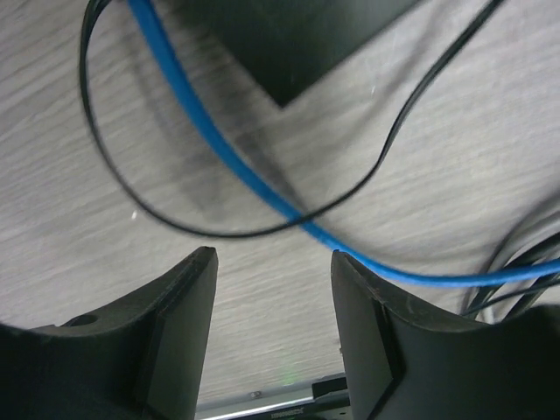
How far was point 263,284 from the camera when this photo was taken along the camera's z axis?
19.5cm

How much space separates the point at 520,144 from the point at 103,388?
162 millimetres

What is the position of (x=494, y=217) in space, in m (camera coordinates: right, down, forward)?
(0.105, 0.003, 0.168)

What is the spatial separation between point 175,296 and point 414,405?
0.061m

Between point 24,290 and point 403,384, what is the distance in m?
0.206

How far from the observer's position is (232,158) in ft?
0.424

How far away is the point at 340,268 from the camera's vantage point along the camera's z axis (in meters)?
0.126

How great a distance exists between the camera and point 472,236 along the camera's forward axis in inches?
6.95

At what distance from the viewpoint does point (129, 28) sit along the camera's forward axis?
103 mm

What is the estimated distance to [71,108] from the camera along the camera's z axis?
119 mm

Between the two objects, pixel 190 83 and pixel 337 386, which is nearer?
pixel 190 83

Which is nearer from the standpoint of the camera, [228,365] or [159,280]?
[159,280]

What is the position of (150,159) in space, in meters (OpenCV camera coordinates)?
(-0.051, -0.021, 0.135)

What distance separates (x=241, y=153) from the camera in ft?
0.443

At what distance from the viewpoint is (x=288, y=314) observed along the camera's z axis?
21.8cm

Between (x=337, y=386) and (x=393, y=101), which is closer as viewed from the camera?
(x=393, y=101)

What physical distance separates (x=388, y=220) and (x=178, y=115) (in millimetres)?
105
